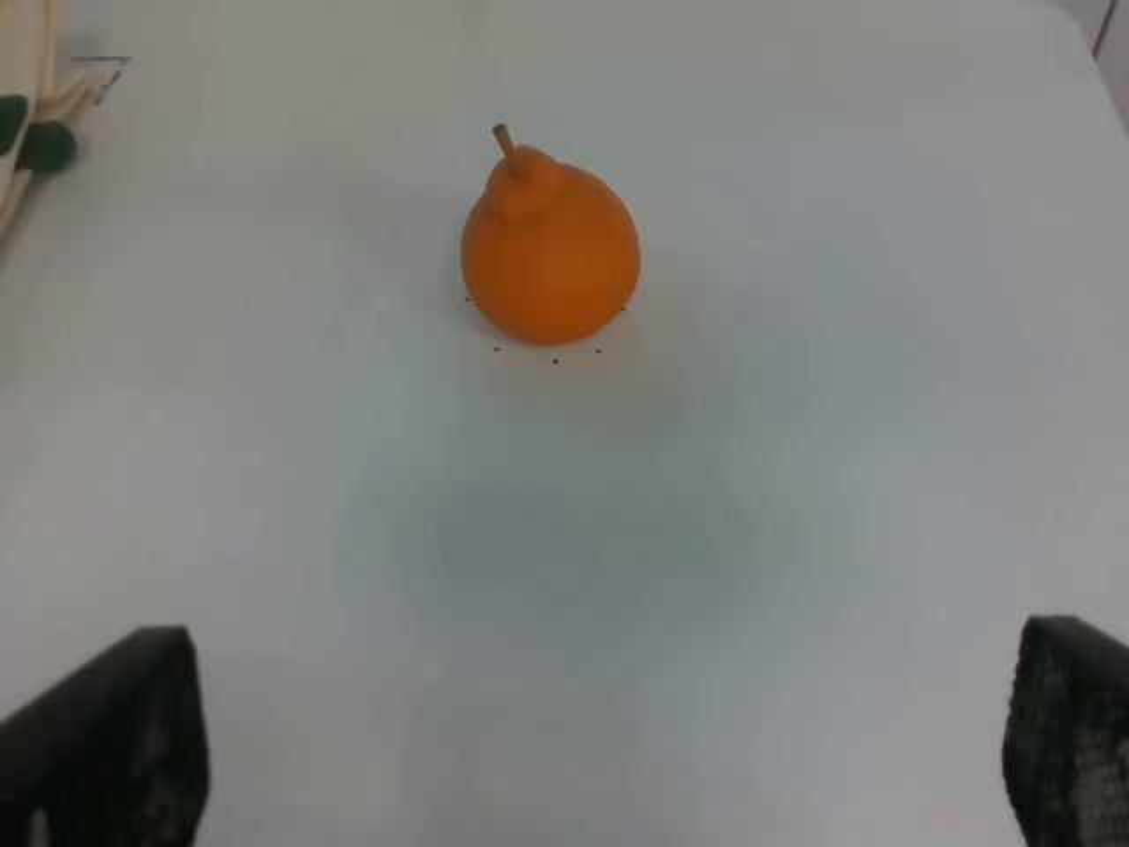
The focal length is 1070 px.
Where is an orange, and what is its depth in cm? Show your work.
Position in the image: (549, 247)
Endpoints: (472, 211), (629, 299)
Span in pixels = √((629 - 472)² + (299 - 211)²) = 180 px
Real span ≈ 7.0 cm
Depth = focal length × real span / span in pixels = 1070 × 7.0 / 180 = 41.6 cm
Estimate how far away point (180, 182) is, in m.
0.518
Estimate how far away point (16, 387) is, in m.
0.434
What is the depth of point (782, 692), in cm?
34.3
